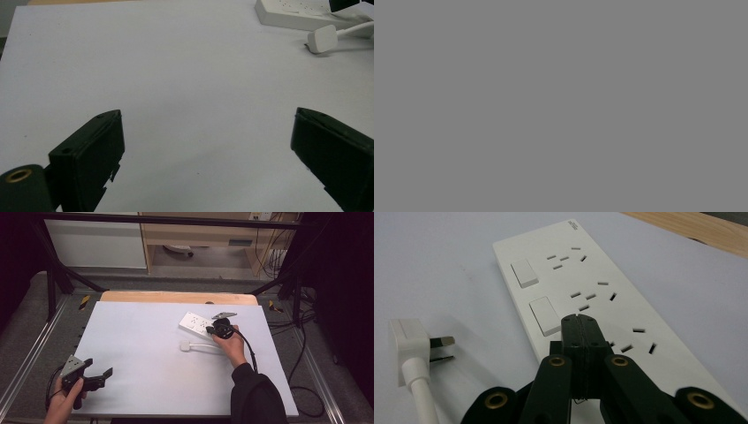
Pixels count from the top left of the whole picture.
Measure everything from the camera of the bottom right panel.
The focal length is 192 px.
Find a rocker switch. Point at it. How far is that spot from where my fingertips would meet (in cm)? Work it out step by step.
Where the fingertips would meet: pixel (575, 332), depth ≈ 11.2 cm
Rocker switch: pixel (544, 316), depth ≈ 12.9 cm
Ahead = object depth - fingertip depth = 12.9 - 11.2 = 1.7 cm
Right of the fingertips ≈ -1.9 cm
Down from the fingertips ≈ -0.9 cm
Straight-line distance = √(ahead² + right² + down²) = √(1.7² + (-1.9)² + (-0.9)²) = 2.7 cm
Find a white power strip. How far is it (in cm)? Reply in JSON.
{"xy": [586, 287], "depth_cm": 14.1}
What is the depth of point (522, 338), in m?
0.15
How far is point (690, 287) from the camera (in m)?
0.17
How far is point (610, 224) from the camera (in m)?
0.22
